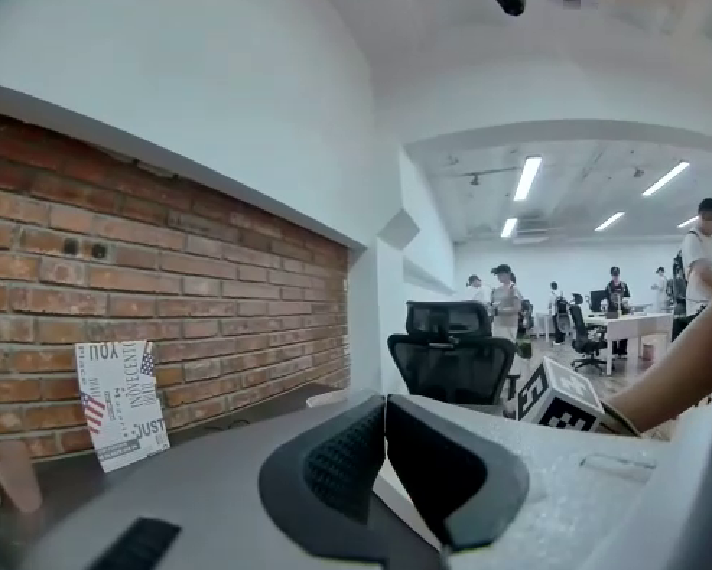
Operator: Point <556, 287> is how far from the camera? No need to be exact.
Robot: approx. 135 inches
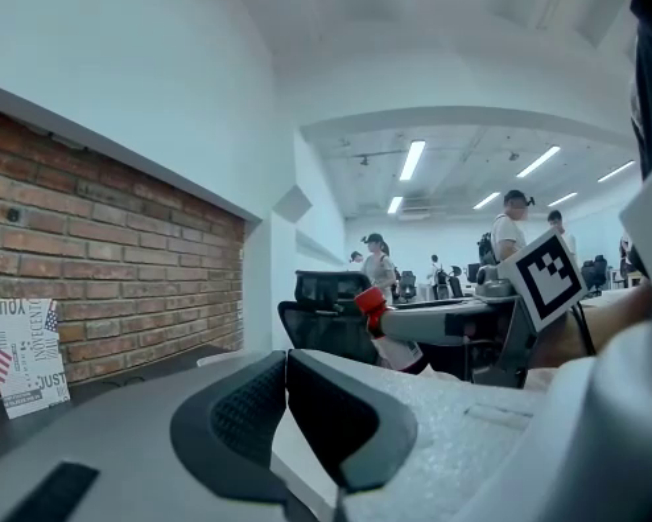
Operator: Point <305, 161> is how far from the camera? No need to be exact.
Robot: approx. 53 inches
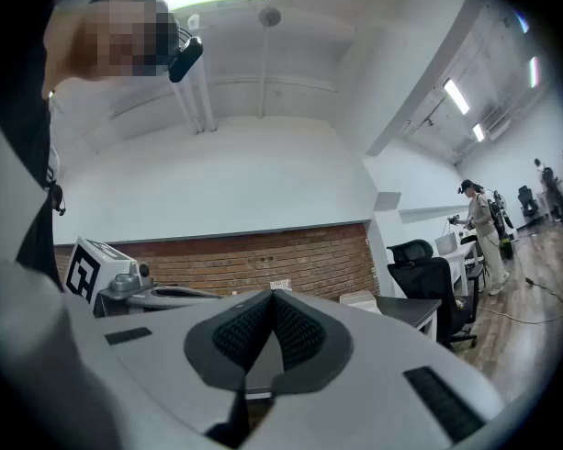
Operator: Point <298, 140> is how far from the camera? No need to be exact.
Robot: approx. 62 inches
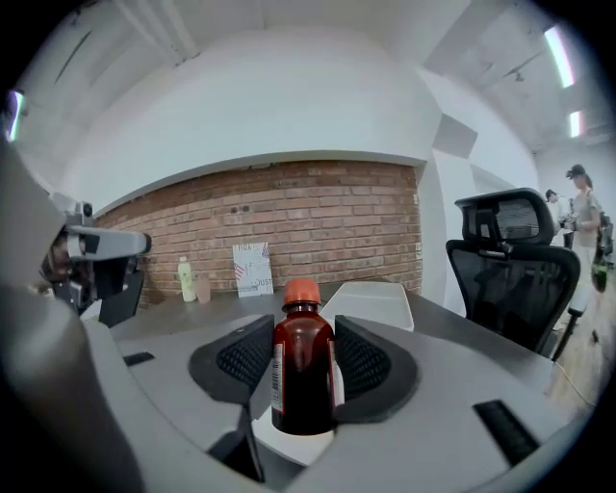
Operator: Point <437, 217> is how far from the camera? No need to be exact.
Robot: approx. 27 inches
